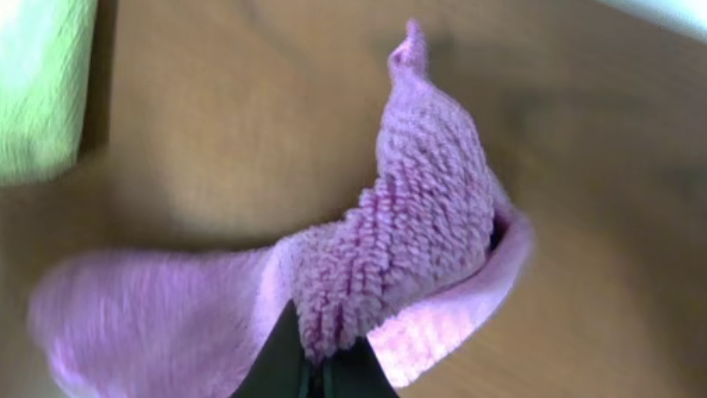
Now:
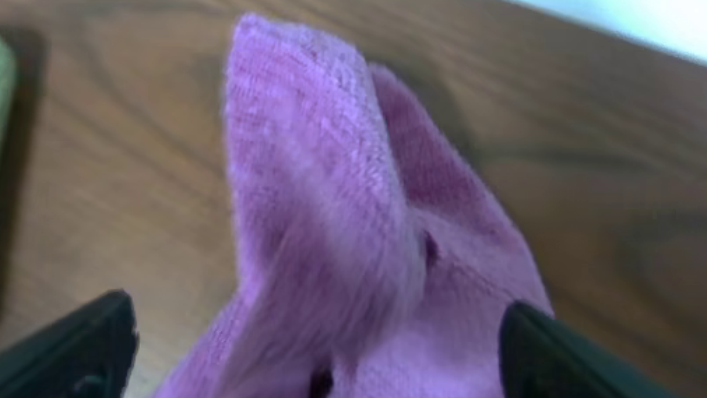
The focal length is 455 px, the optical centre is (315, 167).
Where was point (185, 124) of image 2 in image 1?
[225, 16]
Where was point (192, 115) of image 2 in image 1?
[230, 9]
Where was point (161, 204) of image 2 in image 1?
[210, 71]
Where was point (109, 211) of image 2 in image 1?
[174, 75]
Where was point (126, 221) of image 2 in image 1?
[186, 81]
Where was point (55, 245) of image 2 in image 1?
[138, 96]
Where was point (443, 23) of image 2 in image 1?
out of view
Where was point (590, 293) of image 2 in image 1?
[495, 135]
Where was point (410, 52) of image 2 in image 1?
out of view
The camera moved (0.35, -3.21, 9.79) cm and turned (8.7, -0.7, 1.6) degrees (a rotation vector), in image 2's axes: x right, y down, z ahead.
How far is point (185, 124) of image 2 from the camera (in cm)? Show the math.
Match in image 1: (225, 16)
Lens distortion: small
Without the rotation = (225, 16) rotated by (-8.7, 0.7, -1.6) degrees = (231, 92)
Shift in x = 231 − 185 = 46 px
Pixels from centre = 231 − 315 = -84 px
Depth = (focal length × move right − pixels from centre × move ahead) ÷ shift = (455 × 0.35 − (-84) × 9.79) ÷ 46 = (159.25 − (-822.36)) ÷ 46 = 981.61 ÷ 46 = 21.3 cm
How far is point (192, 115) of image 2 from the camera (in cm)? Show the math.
Match in image 1: (230, 9)
Lens distortion: small
Without the rotation = (230, 9) rotated by (-8.7, 0.7, -1.6) degrees = (236, 86)
Shift in x = 236 − 192 = 44 px
Pixels from centre = 236 − 315 = -79 px
Depth = (focal length × move right − pixels from centre × move ahead) ÷ shift = (455 × 0.35 − (-79) × 9.79) ÷ 44 = (159.25 − (-773.41)) ÷ 44 = 932.66 ÷ 44 = 21.2 cm
